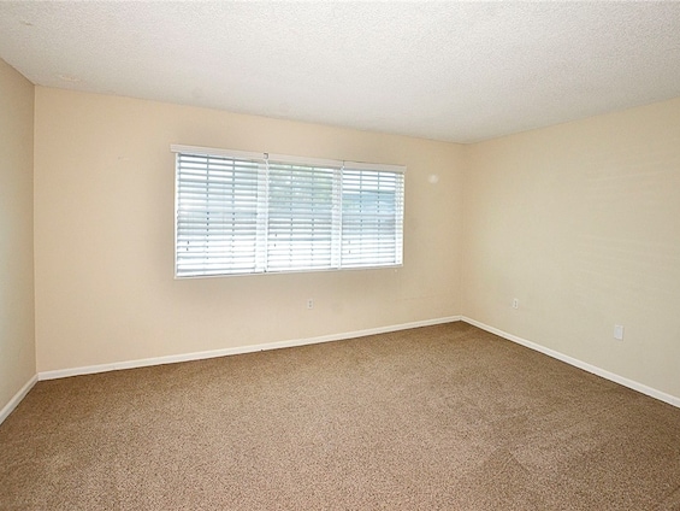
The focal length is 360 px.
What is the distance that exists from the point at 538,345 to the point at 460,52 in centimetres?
332

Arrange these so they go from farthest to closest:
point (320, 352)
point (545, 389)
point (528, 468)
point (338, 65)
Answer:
point (320, 352) > point (545, 389) > point (338, 65) > point (528, 468)

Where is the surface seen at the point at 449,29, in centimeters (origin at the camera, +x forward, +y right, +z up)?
(195, 61, 125)

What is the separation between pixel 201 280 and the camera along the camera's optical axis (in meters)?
3.68

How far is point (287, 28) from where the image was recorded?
202 cm

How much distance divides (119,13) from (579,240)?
13.6ft

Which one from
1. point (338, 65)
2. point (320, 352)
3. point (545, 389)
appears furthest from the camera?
point (320, 352)

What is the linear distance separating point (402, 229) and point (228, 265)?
86.3 inches

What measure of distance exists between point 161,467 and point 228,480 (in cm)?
42

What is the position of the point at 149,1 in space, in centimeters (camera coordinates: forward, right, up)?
(184, -95, 127)

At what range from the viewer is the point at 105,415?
2.67 meters

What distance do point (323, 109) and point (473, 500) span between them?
10.8 ft

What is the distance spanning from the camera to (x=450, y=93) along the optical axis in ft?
9.62

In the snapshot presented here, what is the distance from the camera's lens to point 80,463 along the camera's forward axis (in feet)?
7.03

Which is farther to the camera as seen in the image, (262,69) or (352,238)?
(352,238)

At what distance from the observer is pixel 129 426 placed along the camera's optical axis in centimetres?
253

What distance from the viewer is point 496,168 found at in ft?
14.9

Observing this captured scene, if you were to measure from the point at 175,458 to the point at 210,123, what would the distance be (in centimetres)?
291

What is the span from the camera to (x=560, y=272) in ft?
12.4

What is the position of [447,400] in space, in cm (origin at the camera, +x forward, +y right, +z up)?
(290, 88, -119)

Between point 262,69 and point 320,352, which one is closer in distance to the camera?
point 262,69

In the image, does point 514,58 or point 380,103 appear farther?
point 380,103

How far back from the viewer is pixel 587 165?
3.45 metres
